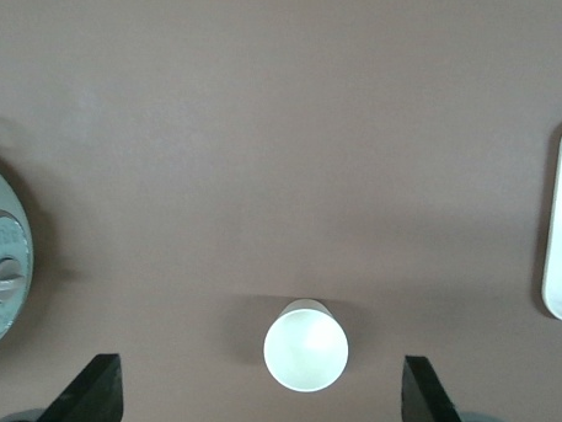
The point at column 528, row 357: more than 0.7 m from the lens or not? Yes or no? no
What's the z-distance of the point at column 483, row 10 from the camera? approximately 0.494 m
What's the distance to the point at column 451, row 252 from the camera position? approximately 0.513 m
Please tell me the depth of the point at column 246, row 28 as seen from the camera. approximately 0.500 m
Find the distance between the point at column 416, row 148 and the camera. approximately 0.506 m
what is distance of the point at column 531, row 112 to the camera approximately 0.501 m
